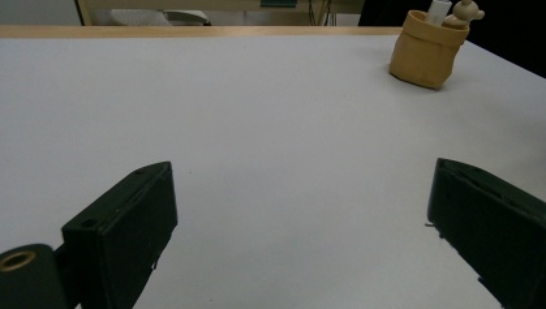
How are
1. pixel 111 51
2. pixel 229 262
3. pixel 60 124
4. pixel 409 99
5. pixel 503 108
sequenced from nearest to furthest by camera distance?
pixel 229 262
pixel 60 124
pixel 111 51
pixel 409 99
pixel 503 108

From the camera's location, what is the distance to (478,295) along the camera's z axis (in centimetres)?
17.2

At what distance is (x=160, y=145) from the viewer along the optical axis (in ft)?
0.74

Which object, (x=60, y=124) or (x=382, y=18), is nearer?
(x=60, y=124)

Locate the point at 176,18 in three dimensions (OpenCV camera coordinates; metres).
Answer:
(-0.647, -0.910, 1.889)

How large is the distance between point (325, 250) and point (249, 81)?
0.21 m

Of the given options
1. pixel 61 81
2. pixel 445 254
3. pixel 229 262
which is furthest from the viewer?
pixel 61 81

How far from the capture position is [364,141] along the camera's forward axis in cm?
27.1

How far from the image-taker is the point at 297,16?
1652mm

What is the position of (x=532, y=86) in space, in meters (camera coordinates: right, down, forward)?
(0.412, -0.108, 0.448)

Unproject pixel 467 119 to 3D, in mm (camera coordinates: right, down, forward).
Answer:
(232, -42, 336)

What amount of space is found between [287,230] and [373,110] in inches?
7.65

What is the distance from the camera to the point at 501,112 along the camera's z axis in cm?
36.3

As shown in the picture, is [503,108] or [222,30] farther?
[222,30]

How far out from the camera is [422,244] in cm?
19.3

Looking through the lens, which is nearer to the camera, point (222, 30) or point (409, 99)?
point (409, 99)

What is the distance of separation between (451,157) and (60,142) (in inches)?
13.37

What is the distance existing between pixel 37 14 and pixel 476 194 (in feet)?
4.92

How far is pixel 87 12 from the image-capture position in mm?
1157

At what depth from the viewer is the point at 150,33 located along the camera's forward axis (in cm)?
41.8

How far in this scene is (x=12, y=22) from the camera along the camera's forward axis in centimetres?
106.7

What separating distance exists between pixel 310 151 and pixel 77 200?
0.17 meters

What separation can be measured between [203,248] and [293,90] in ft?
0.69
